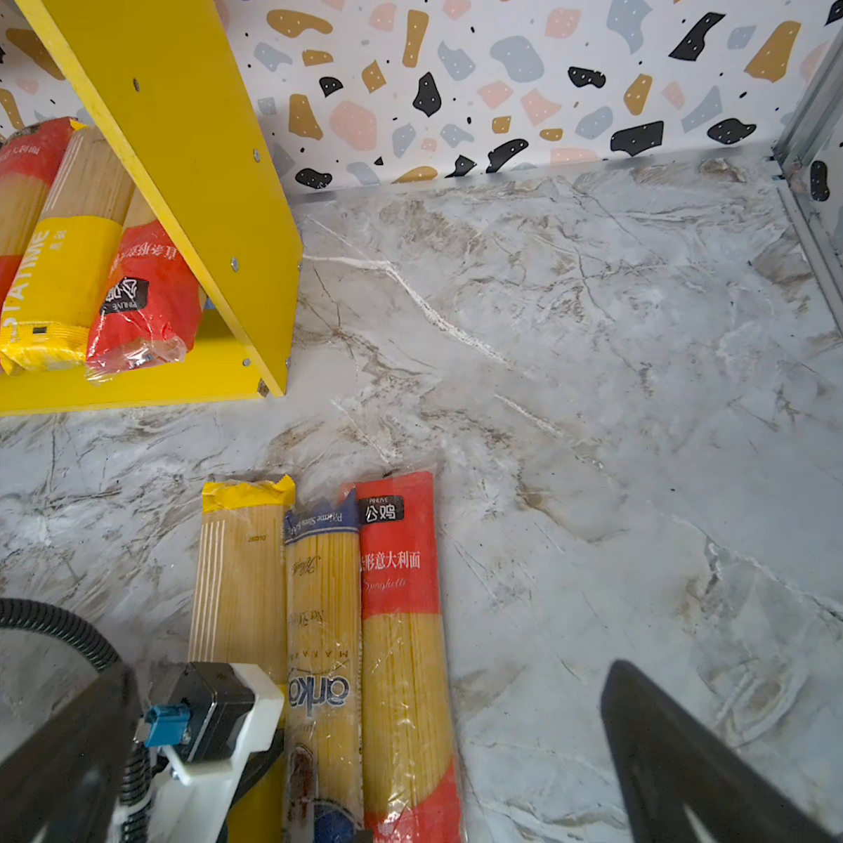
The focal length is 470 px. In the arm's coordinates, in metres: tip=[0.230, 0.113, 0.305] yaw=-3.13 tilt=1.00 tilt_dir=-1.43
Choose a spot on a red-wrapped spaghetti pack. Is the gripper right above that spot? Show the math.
Red-wrapped spaghetti pack: at (145, 329)
Going straight down, the gripper lands at: (446, 700)
Gap right in the image: about -0.177 m
Gap up in the image: about 0.207 m
Image right, in the arm's axes = (cos(yaw), sin(yaw)) = (cos(-3.13), sin(-3.13)) = (-1.000, -0.012)
Image up, in the arm's axes = (-sin(yaw), cos(yaw)) = (0.012, -1.000)
Move = gap right * image right + gap up * image up = -0.177 * (-1.000, -0.012) + 0.207 * (0.012, -1.000) = (0.179, -0.205) m
Target = tip + move = (0.230, 0.113) + (0.179, -0.205) = (0.409, -0.092) m
Distance to move = sqrt(0.179^2 + (-0.205)^2) = 0.272 m
Lined up (within 0.02 m)? 0.272 >= 0.02, so no
